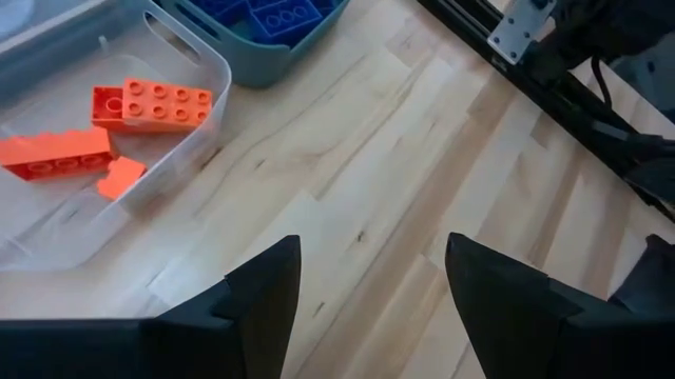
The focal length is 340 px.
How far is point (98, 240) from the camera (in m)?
0.266
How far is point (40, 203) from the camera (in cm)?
26.1
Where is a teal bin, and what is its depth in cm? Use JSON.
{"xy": [261, 62], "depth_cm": 30.2}
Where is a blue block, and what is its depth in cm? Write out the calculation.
Location: (285, 21)
Edge pixels: (251, 23), (319, 23)
Apparent size = 319 − 251 = 68 px
Real size ≈ 6.8 cm
Distance from the camera = focal length × real size ÷ apparent size = 340 × 6.8 ÷ 68 = 34.0 cm
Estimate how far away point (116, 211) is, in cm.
24.5
